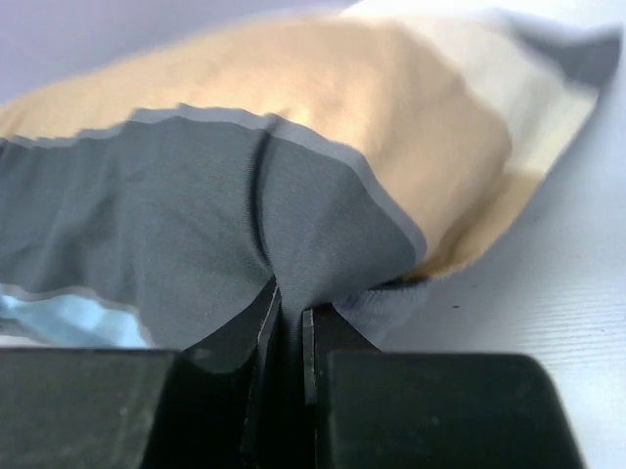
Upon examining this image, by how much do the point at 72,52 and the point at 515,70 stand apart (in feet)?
2.037

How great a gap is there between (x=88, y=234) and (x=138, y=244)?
68 millimetres

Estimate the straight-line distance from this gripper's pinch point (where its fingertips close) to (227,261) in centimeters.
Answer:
3.1

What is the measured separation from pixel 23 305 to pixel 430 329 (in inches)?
11.76

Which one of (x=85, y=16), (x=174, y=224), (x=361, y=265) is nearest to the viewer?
(x=361, y=265)

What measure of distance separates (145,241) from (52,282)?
0.121 m

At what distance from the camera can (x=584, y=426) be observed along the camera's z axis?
0.237m

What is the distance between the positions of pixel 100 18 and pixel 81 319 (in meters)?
0.474

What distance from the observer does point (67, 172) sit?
253 mm

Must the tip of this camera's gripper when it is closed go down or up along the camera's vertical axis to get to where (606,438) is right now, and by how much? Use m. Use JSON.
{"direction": "down", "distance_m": 0.104}

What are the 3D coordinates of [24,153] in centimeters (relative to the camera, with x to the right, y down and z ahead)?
(-21.7, -6.3, 28.5)

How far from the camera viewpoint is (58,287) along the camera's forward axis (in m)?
0.252

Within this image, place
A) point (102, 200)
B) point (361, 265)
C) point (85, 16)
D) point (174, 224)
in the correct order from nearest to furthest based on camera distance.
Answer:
point (361, 265) → point (174, 224) → point (102, 200) → point (85, 16)

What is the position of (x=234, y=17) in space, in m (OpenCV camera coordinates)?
(-0.109, -0.300, 0.518)

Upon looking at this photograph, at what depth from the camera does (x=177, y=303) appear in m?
0.166

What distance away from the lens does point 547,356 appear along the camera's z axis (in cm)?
25.9

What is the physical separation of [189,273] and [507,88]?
0.224 meters

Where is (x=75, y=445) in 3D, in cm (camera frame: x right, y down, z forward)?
(-1.8, 1.6, 2.9)

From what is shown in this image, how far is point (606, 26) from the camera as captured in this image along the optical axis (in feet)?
1.014

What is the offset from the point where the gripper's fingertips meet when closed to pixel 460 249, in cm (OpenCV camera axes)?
(9.1, -1.0, 7.5)

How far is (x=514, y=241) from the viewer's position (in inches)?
11.59

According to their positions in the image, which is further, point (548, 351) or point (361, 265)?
point (548, 351)

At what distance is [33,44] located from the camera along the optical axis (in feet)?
1.865

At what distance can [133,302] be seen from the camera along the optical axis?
211 millimetres

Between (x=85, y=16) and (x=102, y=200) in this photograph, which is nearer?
(x=102, y=200)

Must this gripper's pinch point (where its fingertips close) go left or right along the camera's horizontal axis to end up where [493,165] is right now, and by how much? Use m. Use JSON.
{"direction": "right", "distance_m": 0.112}
